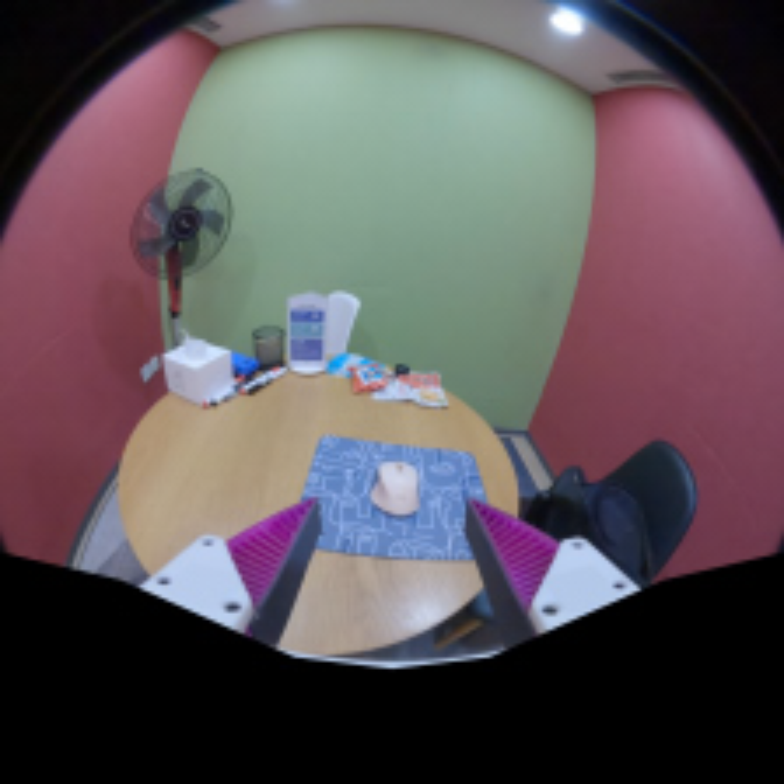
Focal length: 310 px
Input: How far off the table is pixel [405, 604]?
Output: 0mm.
